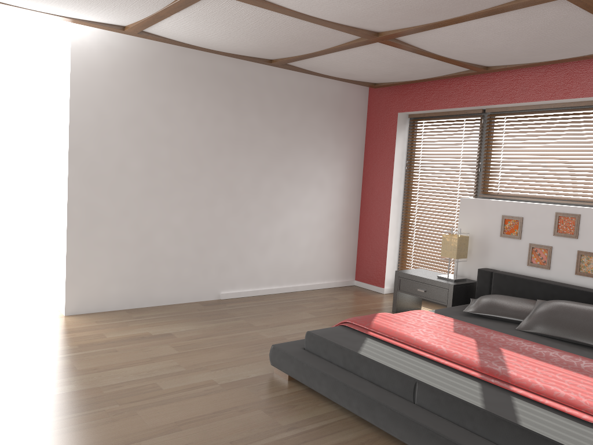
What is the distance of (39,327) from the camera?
4052 millimetres

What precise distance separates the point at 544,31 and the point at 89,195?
12.1ft

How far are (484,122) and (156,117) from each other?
3.23 metres

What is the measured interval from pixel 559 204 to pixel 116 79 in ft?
13.2

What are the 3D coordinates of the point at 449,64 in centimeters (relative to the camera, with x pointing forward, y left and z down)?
(453, -134, -139)

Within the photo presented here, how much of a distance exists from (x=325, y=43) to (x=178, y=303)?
277cm

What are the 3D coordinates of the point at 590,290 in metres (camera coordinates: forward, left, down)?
(3.98, -2.28, 0.52)

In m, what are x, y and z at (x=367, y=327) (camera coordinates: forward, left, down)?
(3.39, -0.47, 0.69)

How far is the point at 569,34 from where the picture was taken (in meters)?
3.36

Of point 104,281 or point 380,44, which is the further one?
point 104,281

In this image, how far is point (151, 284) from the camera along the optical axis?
483cm

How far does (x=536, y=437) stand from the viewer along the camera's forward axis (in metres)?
2.13

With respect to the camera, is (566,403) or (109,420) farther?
(109,420)

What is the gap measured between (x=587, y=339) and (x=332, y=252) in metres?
3.20

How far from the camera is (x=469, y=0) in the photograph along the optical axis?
290 cm

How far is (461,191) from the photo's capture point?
5.39 metres

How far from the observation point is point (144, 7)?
340 cm

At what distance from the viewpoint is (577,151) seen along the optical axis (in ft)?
14.6

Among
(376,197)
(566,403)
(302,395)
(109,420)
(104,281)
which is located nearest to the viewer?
(566,403)

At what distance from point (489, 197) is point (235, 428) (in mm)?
3638

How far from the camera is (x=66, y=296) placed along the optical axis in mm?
4379

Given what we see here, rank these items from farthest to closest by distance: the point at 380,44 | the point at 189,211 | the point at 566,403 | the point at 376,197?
the point at 376,197 → the point at 189,211 → the point at 380,44 → the point at 566,403

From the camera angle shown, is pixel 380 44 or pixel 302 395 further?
pixel 380 44
